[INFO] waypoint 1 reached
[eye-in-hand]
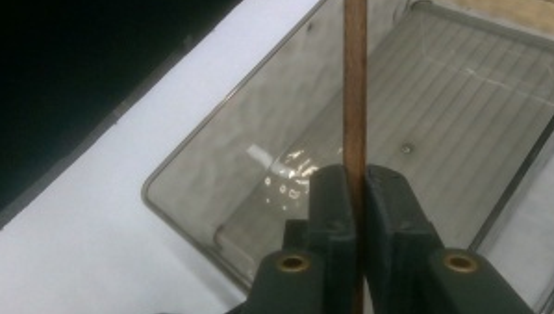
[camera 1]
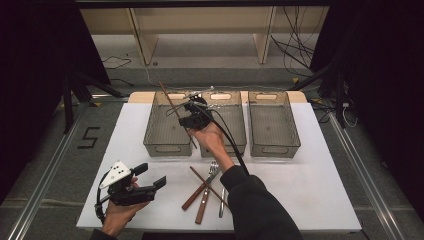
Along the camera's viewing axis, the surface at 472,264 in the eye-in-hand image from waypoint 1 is 64 mm out.
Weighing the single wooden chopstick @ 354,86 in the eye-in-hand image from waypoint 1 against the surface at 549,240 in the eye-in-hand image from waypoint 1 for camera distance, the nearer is the single wooden chopstick @ 354,86 in the eye-in-hand image from waypoint 1.
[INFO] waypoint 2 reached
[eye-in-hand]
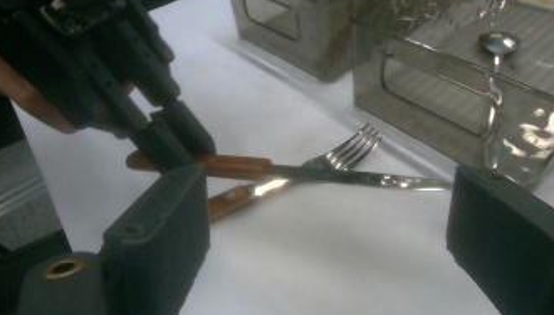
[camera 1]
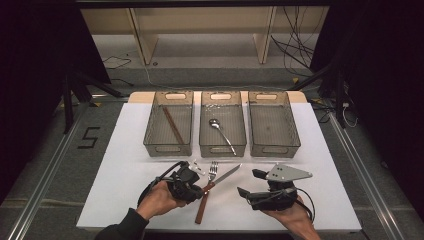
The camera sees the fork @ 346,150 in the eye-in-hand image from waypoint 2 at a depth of 268 mm.
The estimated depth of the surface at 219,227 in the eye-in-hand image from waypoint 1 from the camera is 278 mm.
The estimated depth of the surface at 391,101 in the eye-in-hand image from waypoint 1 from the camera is 285 mm.
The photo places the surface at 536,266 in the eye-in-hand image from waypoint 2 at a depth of 68 mm.
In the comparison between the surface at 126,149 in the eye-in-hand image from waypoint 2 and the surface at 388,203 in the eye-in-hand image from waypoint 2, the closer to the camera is the surface at 388,203 in the eye-in-hand image from waypoint 2.
